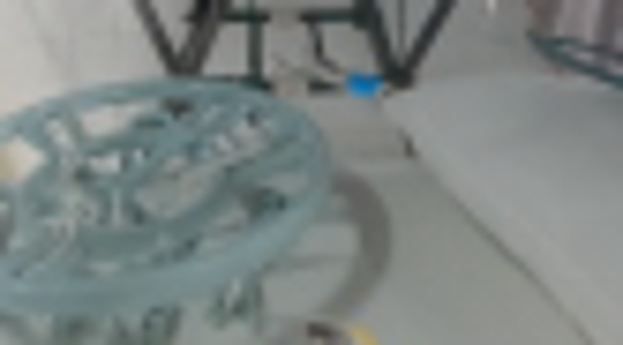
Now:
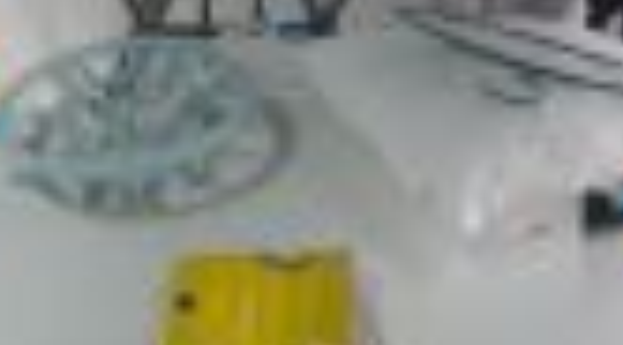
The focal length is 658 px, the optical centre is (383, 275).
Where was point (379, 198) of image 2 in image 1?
[531, 338]
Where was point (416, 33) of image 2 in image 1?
[576, 78]
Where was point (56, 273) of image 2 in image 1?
out of view
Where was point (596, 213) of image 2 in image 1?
out of view
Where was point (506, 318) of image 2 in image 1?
out of view
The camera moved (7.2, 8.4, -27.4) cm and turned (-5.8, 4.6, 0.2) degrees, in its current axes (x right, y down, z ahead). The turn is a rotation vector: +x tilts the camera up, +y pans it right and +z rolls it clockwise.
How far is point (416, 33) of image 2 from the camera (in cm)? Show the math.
Match in image 1: (576, 78)
Lens distortion: too large to triangulate
Depth by eye ≈ 76.4 cm
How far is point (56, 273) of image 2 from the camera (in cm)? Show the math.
Match in image 1: out of view, so can't triangulate
Depth by eye ≈ 58.1 cm
